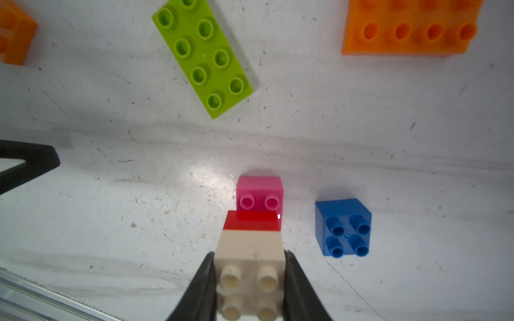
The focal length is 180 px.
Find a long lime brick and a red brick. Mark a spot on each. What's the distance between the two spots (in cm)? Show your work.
Long lime brick: pixel (202, 56), depth: about 10.6 cm
Red brick: pixel (252, 220), depth: about 10.6 cm
Difference across the image: about 9.5 cm
Depth difference = 10.6 - 10.6 = 0.0 cm
Total distance = sqrt(difference across the image^2 + depth difference^2) = sqrt(9.5^2 + 0.0^2) = 9.5 cm
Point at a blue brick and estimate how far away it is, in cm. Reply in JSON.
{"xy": [343, 226], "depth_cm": 12.0}
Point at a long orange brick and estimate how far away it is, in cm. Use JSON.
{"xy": [408, 28], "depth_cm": 9.6}
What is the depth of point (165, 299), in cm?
17.3
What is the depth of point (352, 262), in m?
0.152
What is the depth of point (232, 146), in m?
0.130
